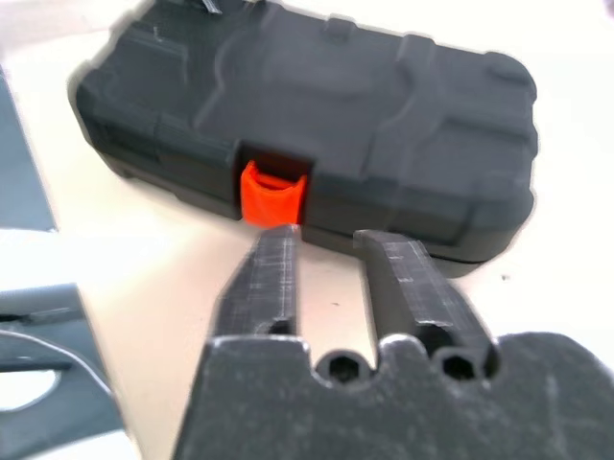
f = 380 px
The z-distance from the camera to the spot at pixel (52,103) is 26.7 centimeters.
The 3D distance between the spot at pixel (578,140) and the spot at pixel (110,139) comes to 31.5 centimeters.
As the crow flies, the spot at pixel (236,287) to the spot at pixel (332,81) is 15.4 centimeters.
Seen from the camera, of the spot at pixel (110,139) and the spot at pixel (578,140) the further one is the spot at pixel (578,140).
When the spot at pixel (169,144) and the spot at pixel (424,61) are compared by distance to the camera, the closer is the spot at pixel (169,144).
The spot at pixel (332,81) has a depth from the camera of 20.0 centimeters.
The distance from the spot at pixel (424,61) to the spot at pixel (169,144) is 14.3 centimeters.
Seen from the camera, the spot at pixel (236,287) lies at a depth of 7.7 centimeters.
